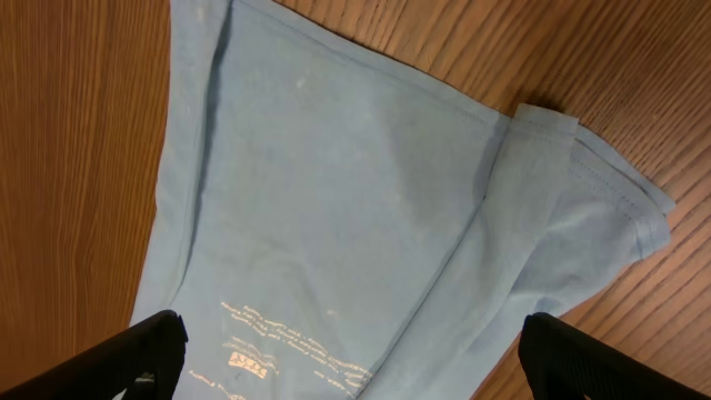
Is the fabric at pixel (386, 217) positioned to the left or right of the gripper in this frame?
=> right
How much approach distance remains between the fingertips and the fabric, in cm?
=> 15.6 centimetres
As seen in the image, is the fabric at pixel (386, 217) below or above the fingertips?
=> above
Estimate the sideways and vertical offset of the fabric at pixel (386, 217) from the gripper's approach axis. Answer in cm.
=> 2.3 centimetres to the right / 4.7 centimetres down
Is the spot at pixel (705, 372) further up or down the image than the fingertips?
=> down
